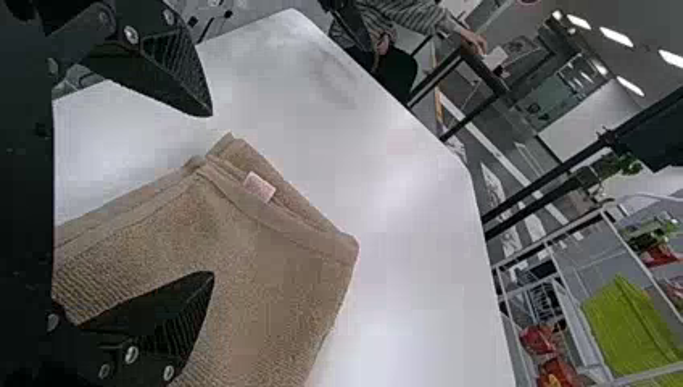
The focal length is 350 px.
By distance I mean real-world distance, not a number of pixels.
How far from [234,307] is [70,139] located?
0.18m

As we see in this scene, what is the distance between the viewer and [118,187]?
0.873 feet

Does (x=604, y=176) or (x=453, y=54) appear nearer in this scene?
(x=453, y=54)

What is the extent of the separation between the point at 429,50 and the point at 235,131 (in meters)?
6.92

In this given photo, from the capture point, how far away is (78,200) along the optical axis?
0.24 m

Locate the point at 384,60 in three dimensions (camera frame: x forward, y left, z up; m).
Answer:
(2.039, -0.218, 0.768)

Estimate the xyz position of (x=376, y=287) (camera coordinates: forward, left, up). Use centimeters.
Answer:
(39.2, -3.3, -10.7)

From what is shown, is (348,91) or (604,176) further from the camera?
(604,176)

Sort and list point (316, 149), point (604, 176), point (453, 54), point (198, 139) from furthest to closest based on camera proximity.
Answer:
point (604, 176), point (453, 54), point (316, 149), point (198, 139)

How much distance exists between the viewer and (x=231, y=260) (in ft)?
0.92

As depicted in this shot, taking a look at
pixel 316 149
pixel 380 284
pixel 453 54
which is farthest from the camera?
pixel 453 54

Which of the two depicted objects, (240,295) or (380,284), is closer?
(240,295)

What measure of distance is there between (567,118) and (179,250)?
29.371ft

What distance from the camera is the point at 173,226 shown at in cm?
26.4

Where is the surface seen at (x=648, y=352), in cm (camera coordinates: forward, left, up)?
(115.0, -99.7, -53.0)

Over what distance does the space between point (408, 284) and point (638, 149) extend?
73.87 inches

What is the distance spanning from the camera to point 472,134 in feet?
16.97

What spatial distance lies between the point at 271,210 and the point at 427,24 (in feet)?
5.89

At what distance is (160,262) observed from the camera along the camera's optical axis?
24.5 cm

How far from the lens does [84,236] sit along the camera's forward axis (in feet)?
0.73

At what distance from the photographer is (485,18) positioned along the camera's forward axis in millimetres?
6764

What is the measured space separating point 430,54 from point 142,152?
697.4 cm

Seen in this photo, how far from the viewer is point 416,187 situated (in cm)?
62.9
